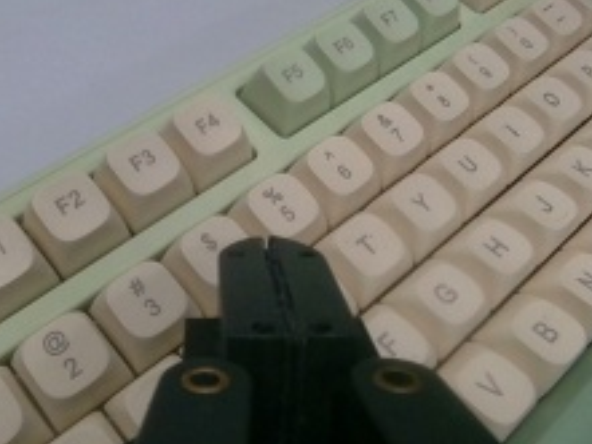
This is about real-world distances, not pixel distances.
From the spot at pixel (328, 94) to the spot at pixel (328, 4) it is 10 cm.
From the viewpoint of this photo, the spot at pixel (542, 319) is 13 cm away.
The spot at pixel (328, 4) lies at roughly 24 cm from the camera.
Of the spot at pixel (328, 94) and the spot at pixel (253, 295), the one with the larger depth is the spot at pixel (328, 94).
Relative to the camera, the spot at pixel (116, 108) sits at a depth of 19 cm.
The estimated depth of the spot at pixel (352, 76) from the camera is 16 cm.
In this image, the depth of the spot at pixel (140, 12) is roughly 22 cm.
